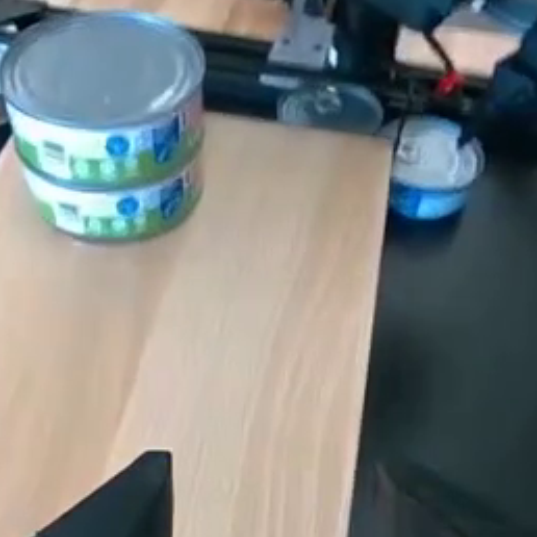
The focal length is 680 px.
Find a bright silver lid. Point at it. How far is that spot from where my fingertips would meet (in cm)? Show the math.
Where the fingertips would meet: at (274, 478), depth: about 11.0 cm
Bright silver lid: at (103, 69), depth: about 27.5 cm
Forward = object depth - fingertip depth = 27.5 - 11.0 = 16.5 cm
Right of the fingertips: about -5.5 cm
Down from the fingertips: about -13.8 cm
Distance = sqrt(forward^2 + right^2 + down^2) = sqrt(16.5^2 + (-5.5)^2 + (-13.8)^2) = 22.2 cm
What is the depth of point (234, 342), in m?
0.273
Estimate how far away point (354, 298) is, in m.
0.287
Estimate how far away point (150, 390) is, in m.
0.260
